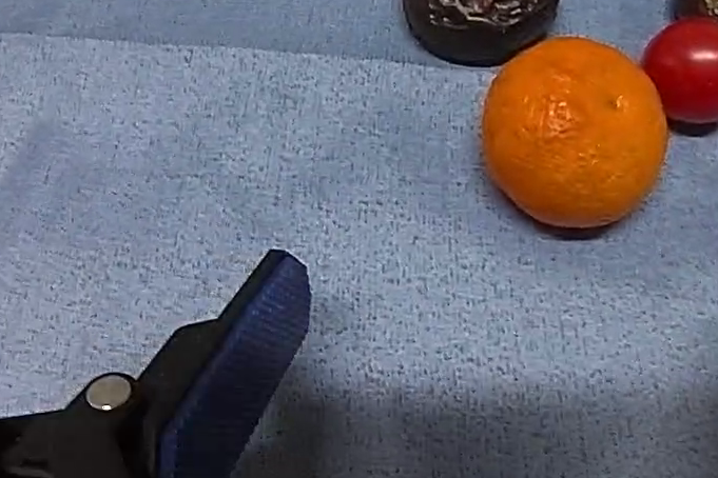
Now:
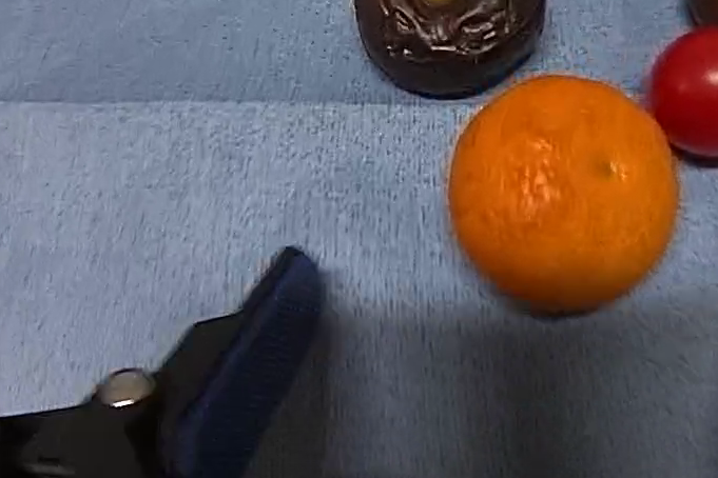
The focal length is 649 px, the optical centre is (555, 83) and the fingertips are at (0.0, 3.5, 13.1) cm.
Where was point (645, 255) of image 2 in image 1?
[641, 177]
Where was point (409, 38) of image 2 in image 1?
[449, 9]
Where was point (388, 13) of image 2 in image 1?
out of view
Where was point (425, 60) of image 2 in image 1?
[461, 28]
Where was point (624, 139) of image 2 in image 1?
[627, 84]
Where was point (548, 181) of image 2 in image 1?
[569, 105]
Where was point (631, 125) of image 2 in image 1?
[632, 76]
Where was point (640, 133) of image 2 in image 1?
[639, 83]
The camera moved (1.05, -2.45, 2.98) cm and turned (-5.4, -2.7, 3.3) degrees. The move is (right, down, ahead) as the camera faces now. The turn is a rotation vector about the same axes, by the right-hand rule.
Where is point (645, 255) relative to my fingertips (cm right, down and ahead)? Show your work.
Match in image 1: (641, 177)
Lens distortion: small
With the camera's turn undone = (641, 177) rotated by (5.4, 2.7, -3.3) degrees = (675, 110)
Parallax in y = 110 − 255 = -145 px
Pixels from centre = 110 − 83 = 27 px
Depth = (focal length × move down − pixels from centre × move ahead) ÷ parallax = (649 × (-2.45) − 27 × 2.98) ÷ (-145) = (-1590.05 − 80.46) ÷ (-145) = -1670.51 ÷ (-145) = 11.5 cm
Right of the camera = (x − centre x) × depth ÷ focal length = (645 − 555) × 11.5 ÷ 649 = 1.6 cm
Down from the camera = (y − centre y) × depth ÷ focal length = (255 − 83) × 11.5 ÷ 649 = 3.0 cm
Offset = (right, down, depth) − fingertips = (1.6, 3.0, 11.5) − (0.0, 3.5, 13.1) = (1.6, -0.5, -1.6) cm
If I closed now, would that point be between the fingertips? yes
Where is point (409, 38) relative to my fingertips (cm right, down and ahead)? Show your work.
Match in image 1: (449, 9)
Lens distortion: small
With the camera's turn undone = (449, 9) rotated by (5.4, 2.7, -3.3) degrees = (473, -48)
Parallax in y = -48 − 38 = -86 px
Pixels from centre = -48 − 83 = -131 px
Depth = (focal length × move down − pixels from centre × move ahead) ÷ parallax = (649 × (-2.45) − (-131) × 2.98) ÷ (-86) = (-1590.05 − (-390.38)) ÷ (-86) = -1199.67 ÷ (-86) = 13.9 cm
Right of the camera = (x − centre x) × depth ÷ focal length = (409 − 555) × 13.9 ÷ 649 = -3.1 cm
Down from the camera = (y − centre y) × depth ÷ focal length = (38 − 83) × 13.9 ÷ 649 = -1.0 cm
Offset = (right, down, depth) − fingertips = (-3.1, -1.0, 13.9) − (0.0, 3.5, 13.1) = (-3.1, -4.5, 0.8) cm
If I closed now, would that point be between the fingertips? no
